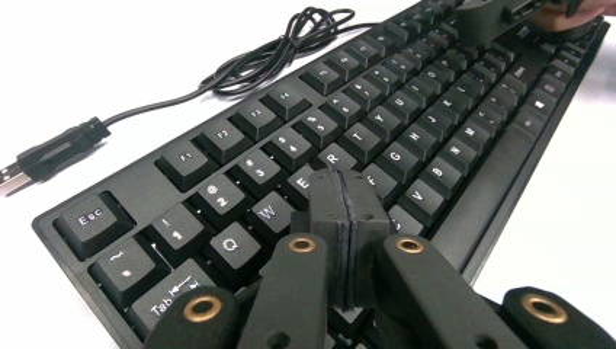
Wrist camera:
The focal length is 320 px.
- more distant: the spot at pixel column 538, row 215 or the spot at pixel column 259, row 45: the spot at pixel column 259, row 45
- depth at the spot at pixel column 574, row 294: 5 in
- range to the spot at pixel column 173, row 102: 6 in
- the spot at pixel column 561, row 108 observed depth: 8 in
